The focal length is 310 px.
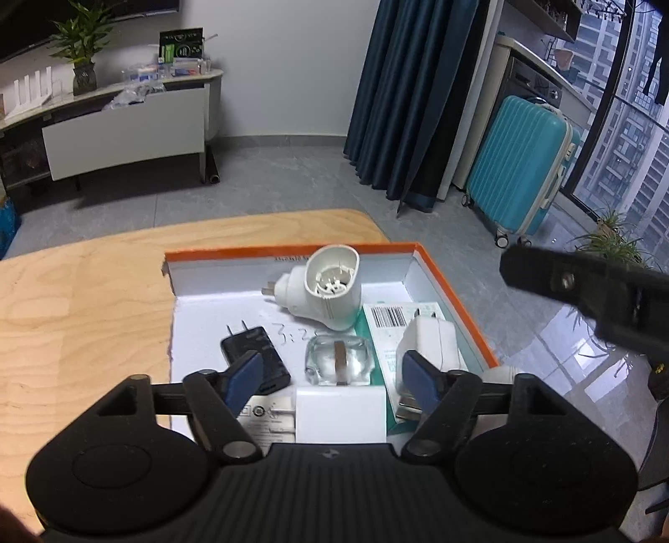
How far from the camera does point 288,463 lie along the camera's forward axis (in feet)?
0.181

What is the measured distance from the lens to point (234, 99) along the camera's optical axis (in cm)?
125.2

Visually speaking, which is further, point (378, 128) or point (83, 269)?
point (378, 128)

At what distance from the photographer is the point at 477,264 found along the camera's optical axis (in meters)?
1.096

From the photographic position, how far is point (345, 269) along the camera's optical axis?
9.47 inches

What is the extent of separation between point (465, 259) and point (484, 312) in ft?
0.858

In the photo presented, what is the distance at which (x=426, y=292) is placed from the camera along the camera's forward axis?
0.289 metres

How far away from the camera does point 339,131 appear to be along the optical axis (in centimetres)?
159.3

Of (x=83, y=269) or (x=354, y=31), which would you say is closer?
(x=83, y=269)

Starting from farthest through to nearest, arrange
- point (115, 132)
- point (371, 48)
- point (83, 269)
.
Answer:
point (371, 48)
point (115, 132)
point (83, 269)

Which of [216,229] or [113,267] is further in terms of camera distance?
[216,229]

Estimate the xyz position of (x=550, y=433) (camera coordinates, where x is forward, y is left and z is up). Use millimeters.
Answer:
(55, -51, -35)

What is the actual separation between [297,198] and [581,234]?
2.006 metres

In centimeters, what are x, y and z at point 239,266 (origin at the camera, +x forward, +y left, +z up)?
(25.3, 7.7, 1.7)

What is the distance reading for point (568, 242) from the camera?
5.014 ft

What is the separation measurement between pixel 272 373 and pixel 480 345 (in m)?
0.161

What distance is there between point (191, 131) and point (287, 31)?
2.355ft

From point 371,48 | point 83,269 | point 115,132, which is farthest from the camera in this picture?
point 371,48

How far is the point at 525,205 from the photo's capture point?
1078 mm

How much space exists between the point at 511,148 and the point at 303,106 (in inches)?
40.18

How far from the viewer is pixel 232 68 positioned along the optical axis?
3.696 ft

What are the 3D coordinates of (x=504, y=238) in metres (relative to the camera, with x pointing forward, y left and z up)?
(1.211, -0.744, 0.209)

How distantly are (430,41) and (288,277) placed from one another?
43.82 inches
